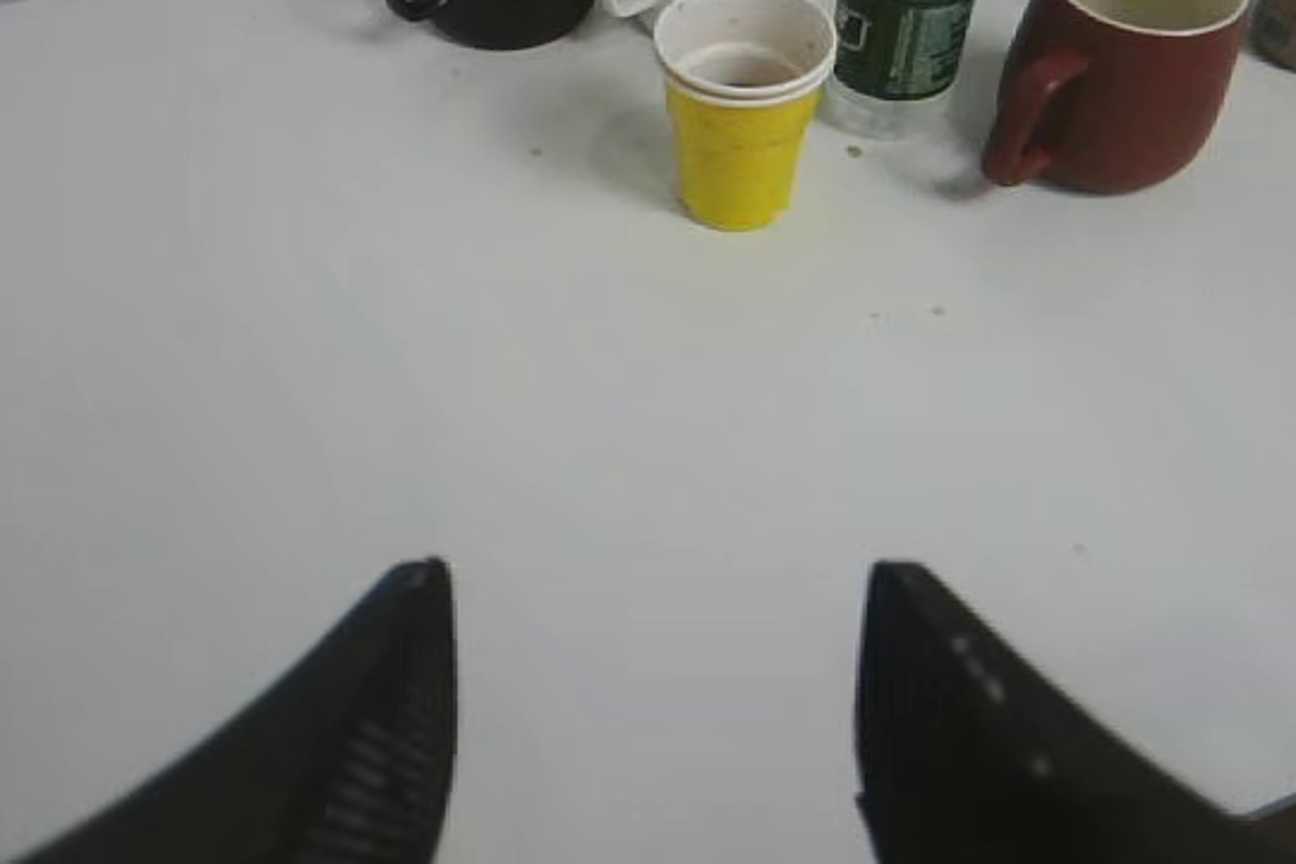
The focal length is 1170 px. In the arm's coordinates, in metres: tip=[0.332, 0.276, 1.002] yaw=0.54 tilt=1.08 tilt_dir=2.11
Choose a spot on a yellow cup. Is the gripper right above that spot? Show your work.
Yellow cup: pixel (748, 49)
Spot straight below the gripper: below the picture
Error right in the picture ≈ 0.046 m
Error up in the picture ≈ 0.361 m
Picture right, in the arm's axes = (cos(yaw), sin(yaw)) = (cos(0.54), sin(0.54)) = (0.858, 0.514)
Picture up, in the arm's axes = (-sin(yaw), cos(yaw)) = (-0.514, 0.858)
Move = error right · picture right + error up · picture up = 0.046 · (0.858, 0.514) + 0.361 · (-0.514, 0.858) = (-0.146, 0.333) m
Goal = tip + move = (0.332, 0.276) + (-0.146, 0.333) = (0.186, 0.609) m
Length of the move = √((-0.146)² + 0.333²) = 0.364 m
Lined up (within 0.02 m)? 0.364 ≥ 0.02, so no
